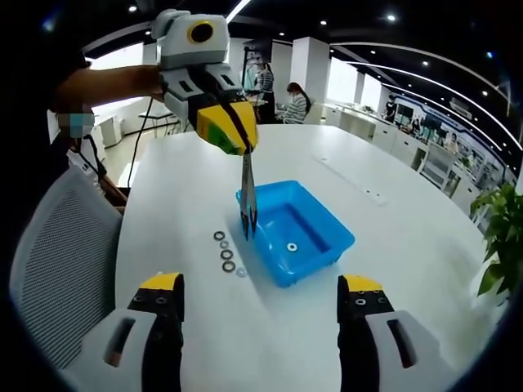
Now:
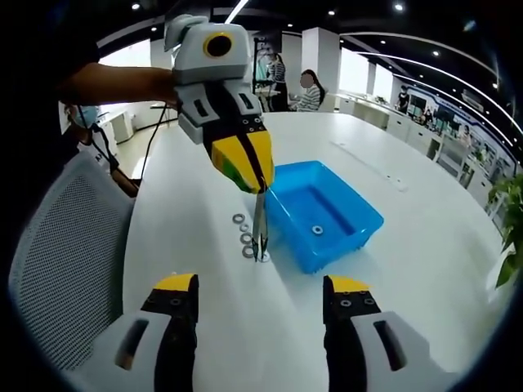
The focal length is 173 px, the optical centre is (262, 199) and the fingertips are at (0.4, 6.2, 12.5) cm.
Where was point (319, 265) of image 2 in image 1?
[292, 280]
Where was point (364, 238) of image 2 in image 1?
[336, 256]
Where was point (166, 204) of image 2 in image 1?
[152, 218]
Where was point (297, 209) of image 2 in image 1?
[273, 227]
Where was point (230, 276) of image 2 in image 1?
[211, 289]
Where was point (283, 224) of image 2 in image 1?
[259, 242]
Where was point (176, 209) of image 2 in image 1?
[162, 223]
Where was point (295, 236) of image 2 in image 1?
[270, 253]
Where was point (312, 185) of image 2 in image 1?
[289, 204]
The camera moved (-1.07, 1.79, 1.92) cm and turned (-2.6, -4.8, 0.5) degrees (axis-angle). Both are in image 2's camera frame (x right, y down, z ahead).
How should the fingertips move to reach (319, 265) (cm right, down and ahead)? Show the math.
Same point in image 1: (292, 280)
Lens distortion: too large to triangulate
Estimated depth ≈ 17.5 cm
Right of the camera ≈ 6.3 cm
Down from the camera ≈ 7.3 cm
Offset = (right, down, depth) - fingertips = (6.3, 7.3, 17.5) - (0.4, 6.2, 12.5) = (5.9, 1.1, 5.0) cm
Between the fingers? no
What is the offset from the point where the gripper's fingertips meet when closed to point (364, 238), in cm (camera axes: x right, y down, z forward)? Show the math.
Same point in image 1: (336, 256)
Lens distortion: too large to triangulate
Estimated depth ≈ 18.1 cm
Right of the camera ≈ 12.5 cm
Down from the camera ≈ 4.8 cm
Offset = (right, down, depth) - fingertips = (12.5, 4.8, 18.1) - (0.4, 6.2, 12.5) = (12.1, -1.4, 5.6) cm
Between the fingers? no
